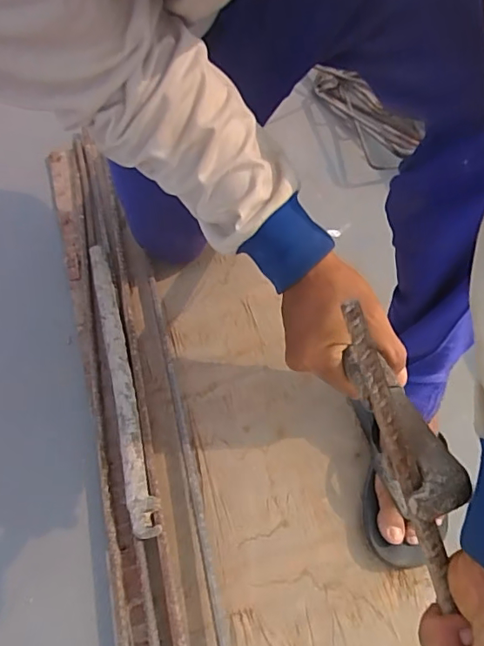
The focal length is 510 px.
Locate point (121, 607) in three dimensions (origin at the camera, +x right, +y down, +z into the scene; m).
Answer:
(-0.135, 0.319, 0.575)

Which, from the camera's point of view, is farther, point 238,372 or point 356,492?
point 238,372

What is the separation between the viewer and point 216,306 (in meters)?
0.799

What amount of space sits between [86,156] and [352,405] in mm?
674

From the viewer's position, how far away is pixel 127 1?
348 millimetres

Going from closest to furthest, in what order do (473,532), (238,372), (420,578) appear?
(473,532) → (420,578) → (238,372)

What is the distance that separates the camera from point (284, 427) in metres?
0.690

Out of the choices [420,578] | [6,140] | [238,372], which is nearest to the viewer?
[420,578]

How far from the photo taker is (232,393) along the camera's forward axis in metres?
0.715

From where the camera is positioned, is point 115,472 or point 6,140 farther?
point 6,140

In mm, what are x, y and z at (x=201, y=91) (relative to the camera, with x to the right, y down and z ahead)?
(-30, -174, 386)

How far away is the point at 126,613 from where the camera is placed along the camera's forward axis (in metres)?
0.574

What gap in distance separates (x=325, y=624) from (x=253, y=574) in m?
0.094

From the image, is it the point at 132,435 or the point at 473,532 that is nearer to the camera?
the point at 473,532

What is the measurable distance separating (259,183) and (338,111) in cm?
72.3

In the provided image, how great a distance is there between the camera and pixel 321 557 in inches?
23.83

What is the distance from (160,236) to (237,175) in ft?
1.132

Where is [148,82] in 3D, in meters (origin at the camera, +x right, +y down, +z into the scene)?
(-0.068, -0.175, 0.373)

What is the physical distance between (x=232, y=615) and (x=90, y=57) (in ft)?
1.846

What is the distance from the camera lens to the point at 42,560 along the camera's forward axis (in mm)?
613

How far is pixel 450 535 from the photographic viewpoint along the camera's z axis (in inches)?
24.21

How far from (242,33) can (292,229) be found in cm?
23.1

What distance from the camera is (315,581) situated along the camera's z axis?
592 mm
